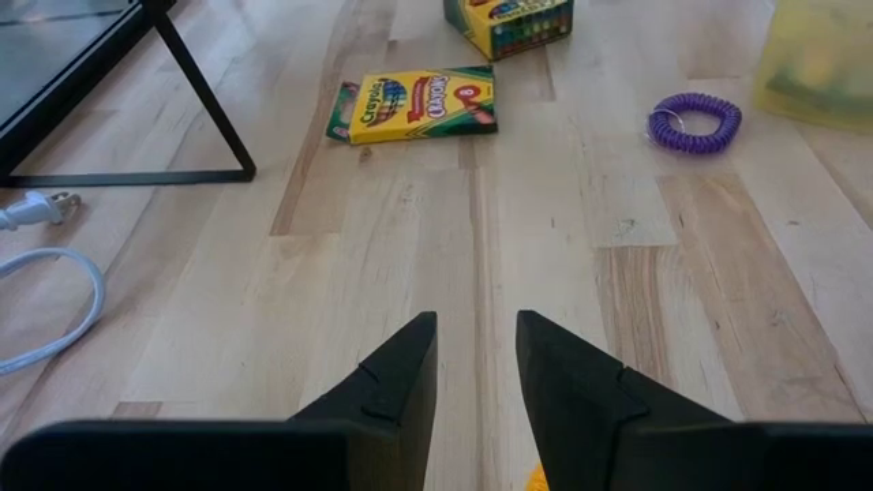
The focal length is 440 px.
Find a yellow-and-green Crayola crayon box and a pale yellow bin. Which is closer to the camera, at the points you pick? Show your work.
Yellow-and-green Crayola crayon box: pixel (426, 102), depth ≈ 29.9 cm
Pale yellow bin: pixel (813, 81), depth ≈ 23.5 cm
Comparison: 23.5 < 29.9
Closer to the camera: pale yellow bin
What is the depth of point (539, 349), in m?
0.089
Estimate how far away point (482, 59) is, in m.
0.346
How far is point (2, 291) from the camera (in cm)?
25.3
